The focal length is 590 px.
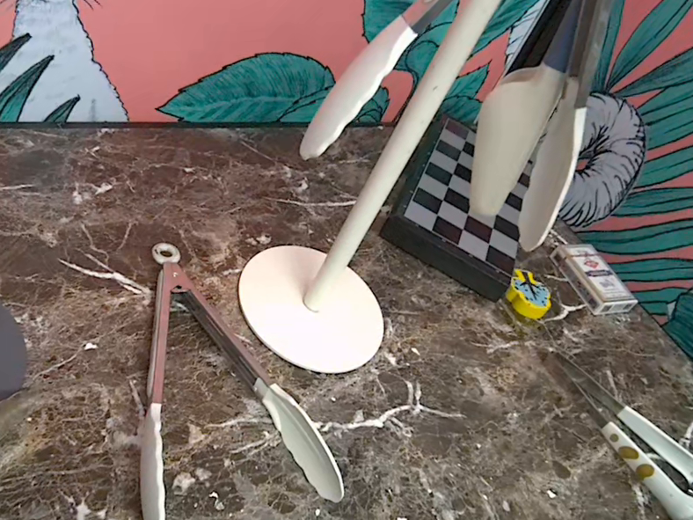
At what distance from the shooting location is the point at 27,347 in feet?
1.313

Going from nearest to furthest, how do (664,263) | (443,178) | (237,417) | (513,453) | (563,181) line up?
(563,181)
(237,417)
(513,453)
(443,178)
(664,263)

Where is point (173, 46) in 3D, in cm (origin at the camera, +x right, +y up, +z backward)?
(-18.9, 21.3, -63.7)

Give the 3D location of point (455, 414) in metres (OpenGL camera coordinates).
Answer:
(0.092, -0.128, -0.522)

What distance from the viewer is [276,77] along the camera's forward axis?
2.424 feet

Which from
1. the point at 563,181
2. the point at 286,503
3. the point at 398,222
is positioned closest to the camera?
the point at 563,181

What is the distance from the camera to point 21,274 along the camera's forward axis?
1.443 feet

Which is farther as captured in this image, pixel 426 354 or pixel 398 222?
pixel 398 222

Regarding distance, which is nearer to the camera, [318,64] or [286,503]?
[286,503]

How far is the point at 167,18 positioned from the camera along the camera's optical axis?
0.612 metres

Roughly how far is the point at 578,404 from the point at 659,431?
71mm

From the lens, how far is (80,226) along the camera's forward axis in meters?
0.497

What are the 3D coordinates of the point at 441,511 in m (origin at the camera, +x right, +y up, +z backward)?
(0.070, -0.180, -0.447)

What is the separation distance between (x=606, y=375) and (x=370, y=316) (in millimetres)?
270

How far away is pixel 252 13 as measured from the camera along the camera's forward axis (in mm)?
664

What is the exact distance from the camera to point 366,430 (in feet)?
1.550

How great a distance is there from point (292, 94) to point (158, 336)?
0.431m

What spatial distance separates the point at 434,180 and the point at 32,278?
460mm

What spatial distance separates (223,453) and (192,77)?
0.426 m

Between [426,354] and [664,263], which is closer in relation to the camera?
[426,354]

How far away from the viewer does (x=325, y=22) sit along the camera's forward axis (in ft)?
2.388

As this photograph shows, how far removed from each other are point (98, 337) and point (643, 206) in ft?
2.369

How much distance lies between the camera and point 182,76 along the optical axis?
2.181 feet
